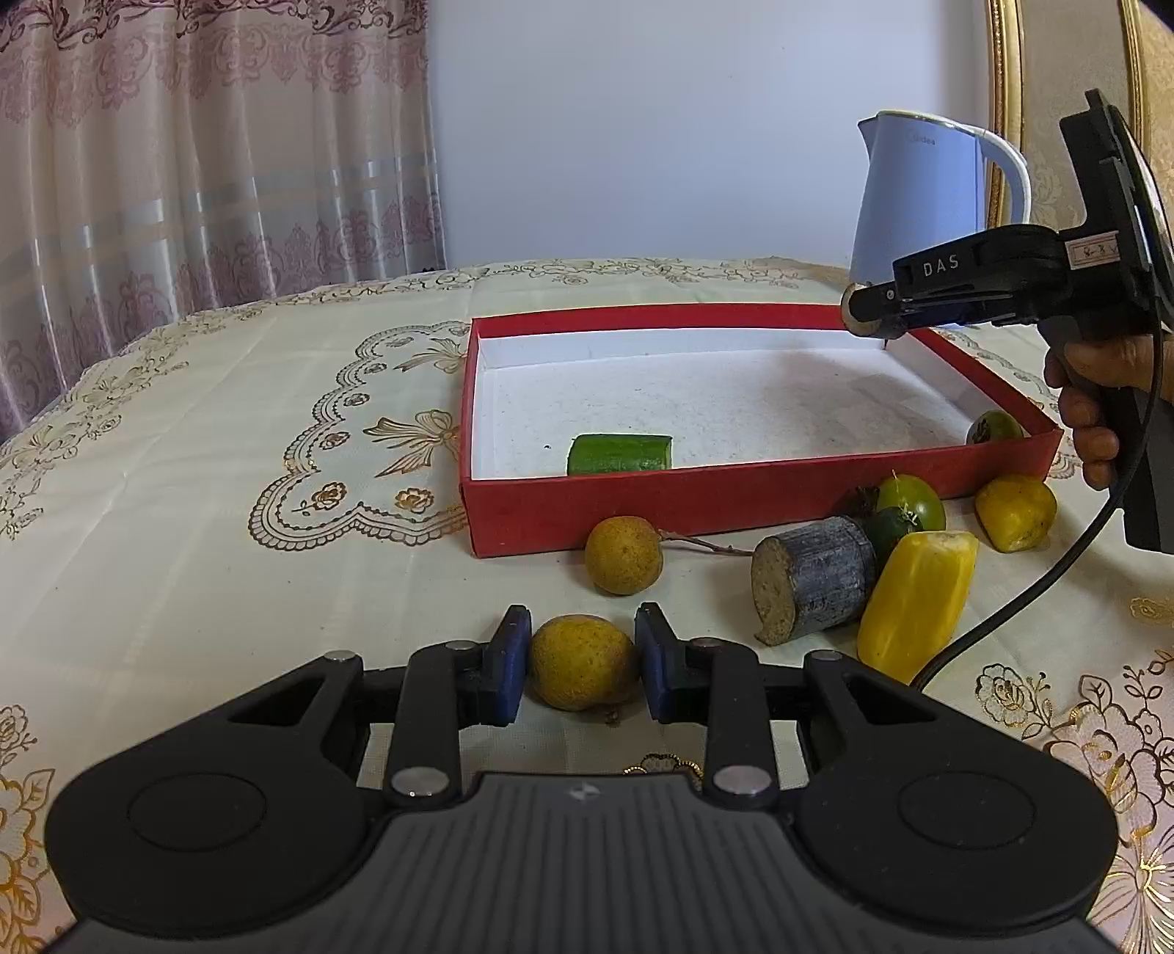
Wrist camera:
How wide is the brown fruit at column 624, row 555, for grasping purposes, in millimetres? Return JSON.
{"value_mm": 27}

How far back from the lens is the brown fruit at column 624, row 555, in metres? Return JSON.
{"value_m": 0.178}

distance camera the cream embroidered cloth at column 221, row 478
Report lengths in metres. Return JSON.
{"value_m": 0.252}

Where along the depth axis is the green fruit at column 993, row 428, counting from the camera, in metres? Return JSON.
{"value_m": 0.227}

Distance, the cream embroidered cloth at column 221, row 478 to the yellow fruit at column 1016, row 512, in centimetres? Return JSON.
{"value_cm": 39.7}

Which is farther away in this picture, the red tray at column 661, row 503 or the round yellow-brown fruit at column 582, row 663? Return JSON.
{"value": "red tray"}

